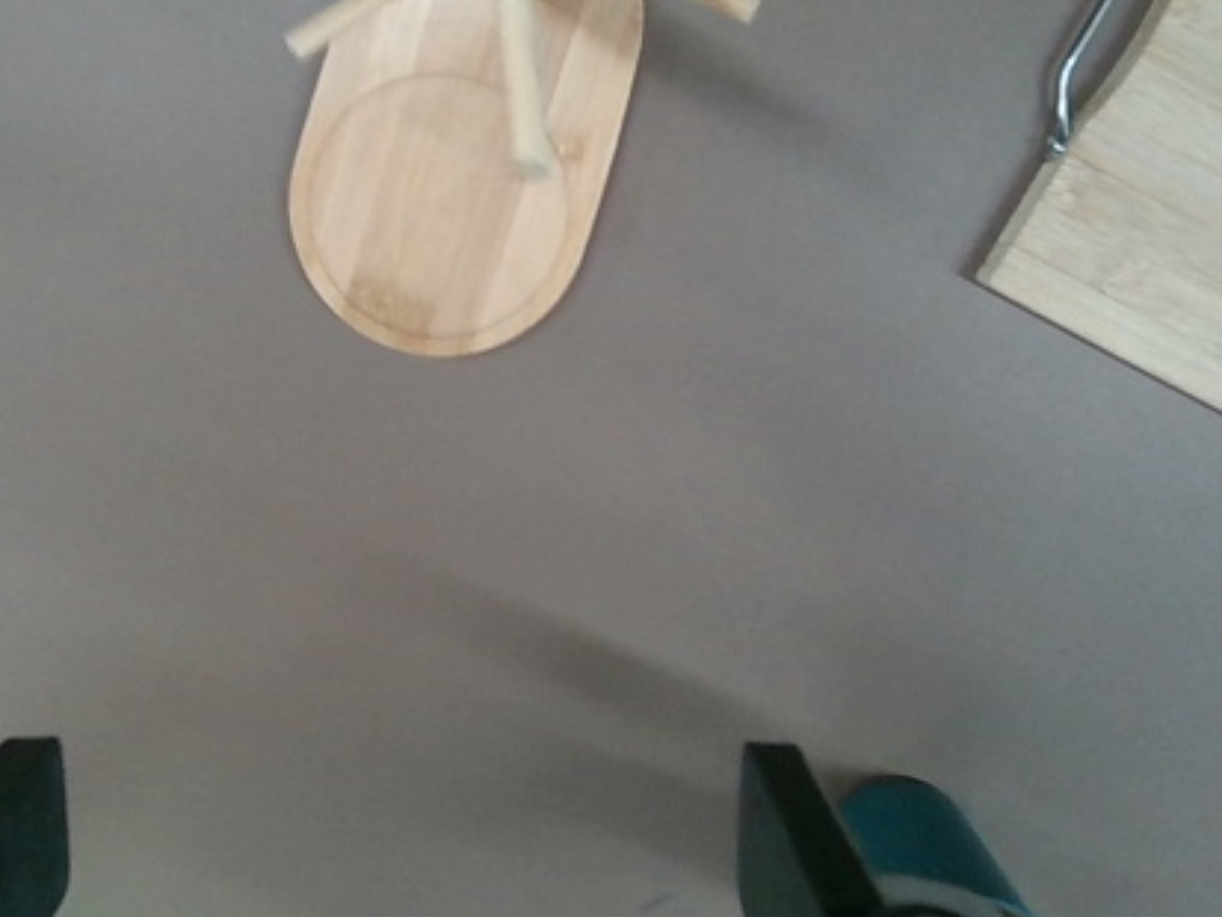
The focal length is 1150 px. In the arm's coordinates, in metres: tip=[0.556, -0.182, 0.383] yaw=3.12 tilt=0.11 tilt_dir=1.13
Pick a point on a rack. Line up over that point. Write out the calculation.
Rack: pixel (466, 155)
Where the gripper would land: (488, 352)
Offset right in the image ≈ -0.009 m
Offset up in the image ≈ 0.092 m
Image right, in the arm's axes = (cos(yaw), sin(yaw)) = (cos(3.12), sin(3.12)) = (-1.000, 0.022)
Image up, in the arm's axes = (-sin(yaw), cos(yaw)) = (-0.022, -1.000)
Move = offset right × image right + offset up × image up = -0.009 × (-1.000, 0.022) + 0.092 × (-0.022, -1.000) = (0.007, -0.092) m
Target = tip + move = (0.556, -0.182) + (0.007, -0.092) = (0.563, -0.274) m
Length of the move = √(0.007² + (-0.092)²) = 0.092 m
Lined up to begin with (within 0.02 m)? 0.092 ≥ 0.02, so no
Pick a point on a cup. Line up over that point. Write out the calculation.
Cup: pixel (945, 850)
Where the gripper would land: (488, 352)
Offset right in the image ≈ 0.208 m
Offset up in the image ≈ -0.223 m
Image right, in the arm's axes = (cos(yaw), sin(yaw)) = (cos(3.12), sin(3.12)) = (-1.000, 0.022)
Image up, in the arm's axes = (-sin(yaw), cos(yaw)) = (-0.022, -1.000)
Move = offset right × image right + offset up × image up = 0.208 × (-1.000, 0.022) + (-0.223) × (-0.022, -1.000) = (-0.203, 0.228) m
Target = tip + move = (0.556, -0.182) + (-0.203, 0.228) = (0.353, 0.046) m
Length of the move = √((-0.203)² + 0.228²) = 0.305 m
Lined up to begin with (within 0.02 m)? 0.305 ≥ 0.02, so no
